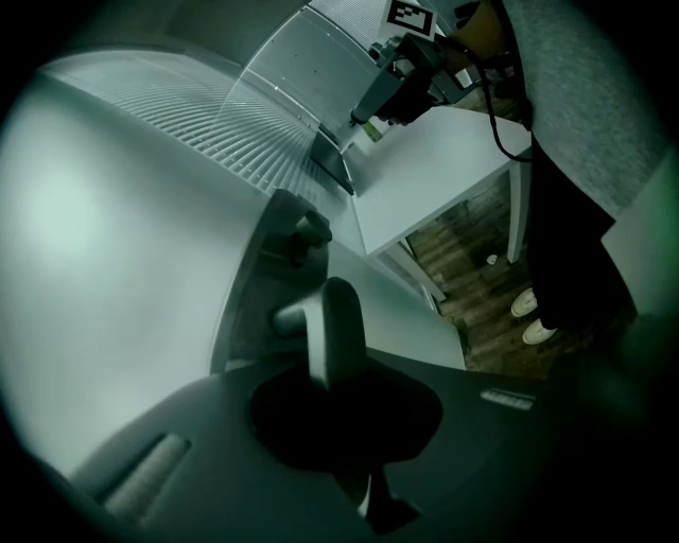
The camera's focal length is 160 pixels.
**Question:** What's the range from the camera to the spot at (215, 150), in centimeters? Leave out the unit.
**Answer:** 23

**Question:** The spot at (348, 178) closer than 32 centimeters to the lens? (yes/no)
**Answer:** no

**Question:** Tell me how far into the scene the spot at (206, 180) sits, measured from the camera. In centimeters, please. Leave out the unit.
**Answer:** 19

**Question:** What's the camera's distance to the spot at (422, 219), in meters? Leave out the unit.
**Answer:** 0.36

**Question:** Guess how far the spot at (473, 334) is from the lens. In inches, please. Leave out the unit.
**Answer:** 25

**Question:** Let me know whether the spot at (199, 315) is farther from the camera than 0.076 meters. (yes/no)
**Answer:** yes

